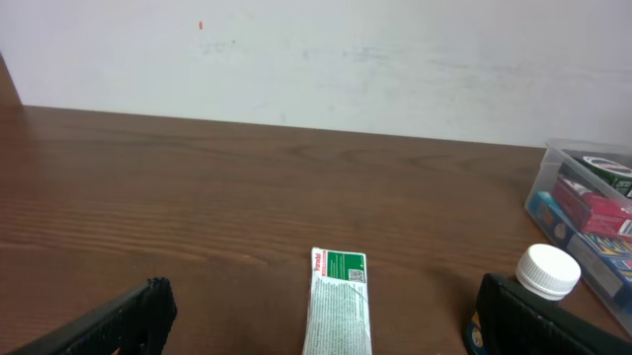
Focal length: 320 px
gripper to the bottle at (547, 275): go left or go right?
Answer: right
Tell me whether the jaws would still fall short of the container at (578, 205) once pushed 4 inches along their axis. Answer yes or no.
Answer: yes
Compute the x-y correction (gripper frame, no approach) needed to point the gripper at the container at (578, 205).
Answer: right 11.2 inches, down 4.2 inches
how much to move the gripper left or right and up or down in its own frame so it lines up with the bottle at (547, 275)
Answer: right 5.5 inches, down 2.6 inches
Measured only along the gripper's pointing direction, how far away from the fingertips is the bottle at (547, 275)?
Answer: 3.0 inches
